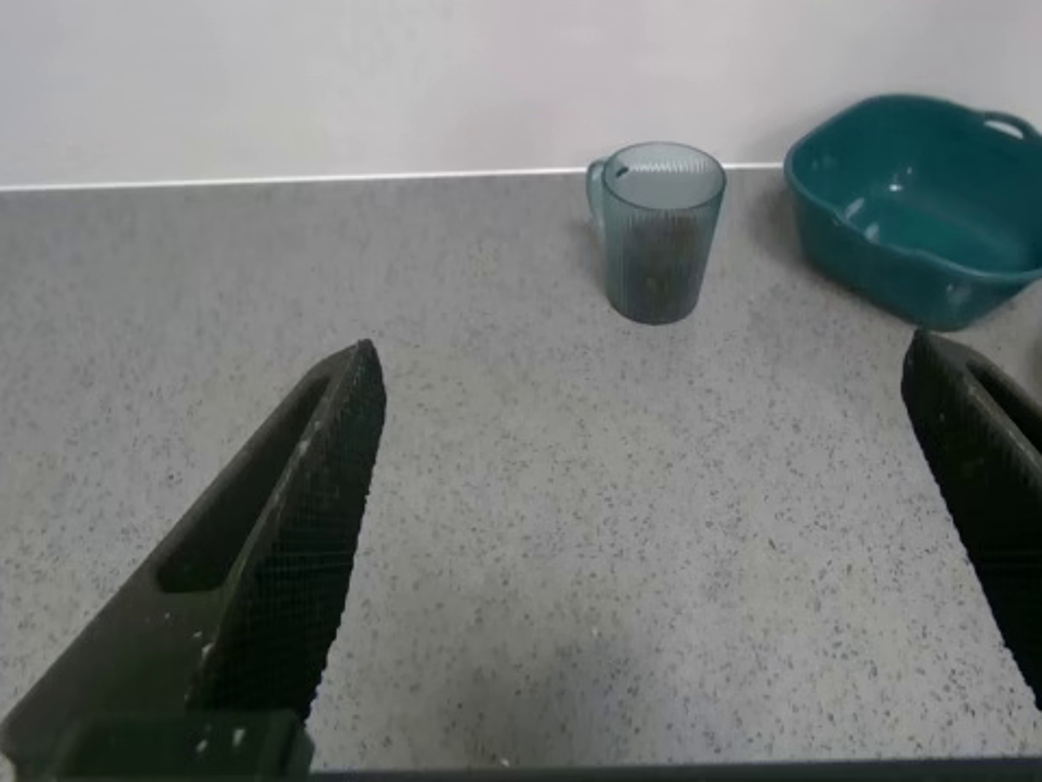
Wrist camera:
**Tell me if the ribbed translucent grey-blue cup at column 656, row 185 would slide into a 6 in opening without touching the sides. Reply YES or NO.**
YES.

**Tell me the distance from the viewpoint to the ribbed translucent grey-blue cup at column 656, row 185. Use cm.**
~51.6 cm.

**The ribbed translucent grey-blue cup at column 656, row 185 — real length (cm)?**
~13.0 cm.

